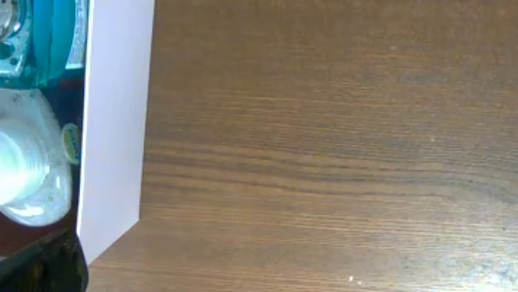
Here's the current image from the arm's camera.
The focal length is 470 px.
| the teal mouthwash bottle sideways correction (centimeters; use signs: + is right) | -13.5 |
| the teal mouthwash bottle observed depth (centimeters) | 20.4 |
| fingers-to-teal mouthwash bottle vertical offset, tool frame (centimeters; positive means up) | 1.7 |
